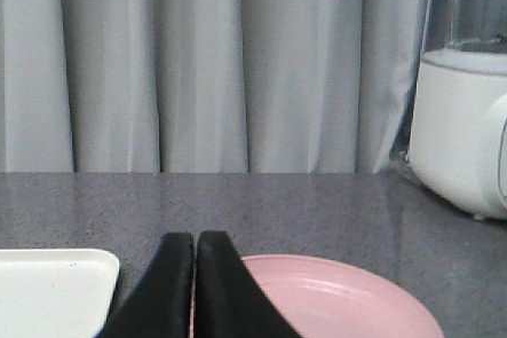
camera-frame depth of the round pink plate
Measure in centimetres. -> around 42.8 centimetres
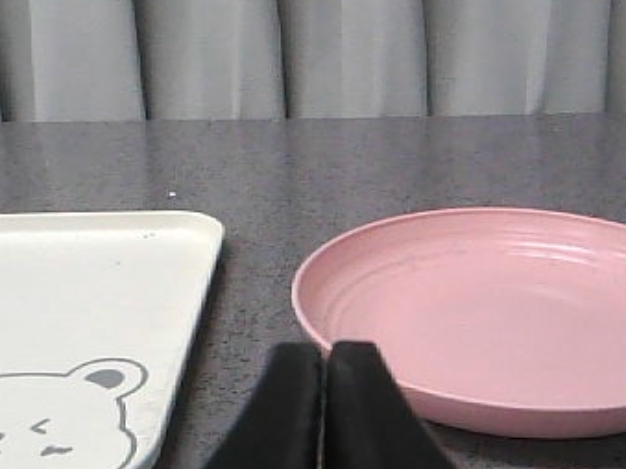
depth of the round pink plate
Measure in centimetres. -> around 41.6 centimetres
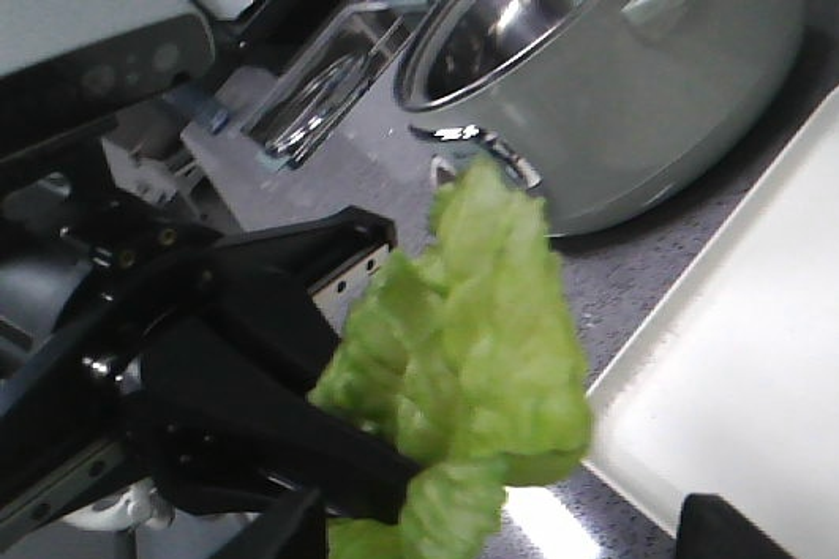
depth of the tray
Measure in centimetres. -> around 33.1 centimetres
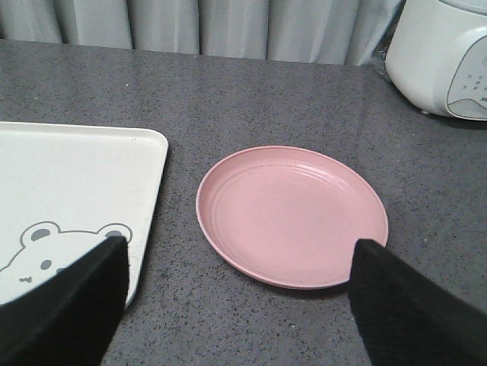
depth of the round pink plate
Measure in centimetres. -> around 41.1 centimetres
